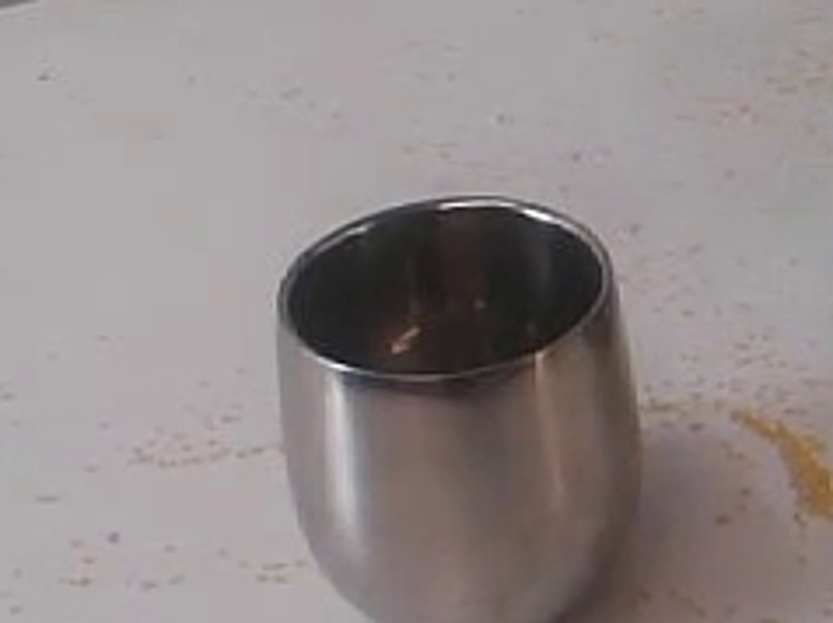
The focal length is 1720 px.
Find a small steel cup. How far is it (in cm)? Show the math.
Location: (439, 477)
Edges: (284, 447), (630, 398)
Apparent span = √((630 − 284)² + (447 − 398)²) = 349 px
Actual span ≈ 6.8 cm
Distance = focal length × actual span / apparent span = 1720 × 6.8 / 349 = 33.5 cm
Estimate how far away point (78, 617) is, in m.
0.378
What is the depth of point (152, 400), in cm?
44.4
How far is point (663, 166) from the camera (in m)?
0.511
